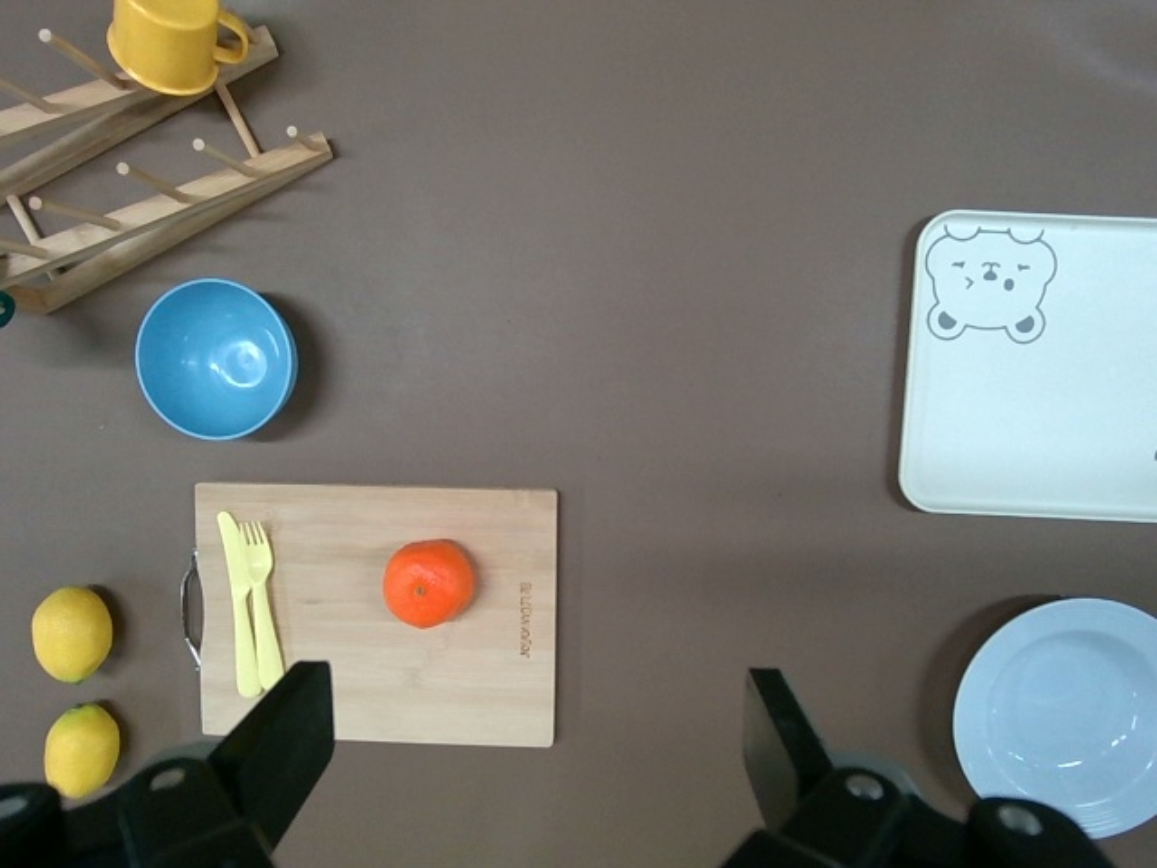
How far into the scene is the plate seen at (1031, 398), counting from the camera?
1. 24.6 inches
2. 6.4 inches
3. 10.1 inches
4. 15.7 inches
1
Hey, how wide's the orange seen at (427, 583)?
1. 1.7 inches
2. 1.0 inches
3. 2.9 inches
3
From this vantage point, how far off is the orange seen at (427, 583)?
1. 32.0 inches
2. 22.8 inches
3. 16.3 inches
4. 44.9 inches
2
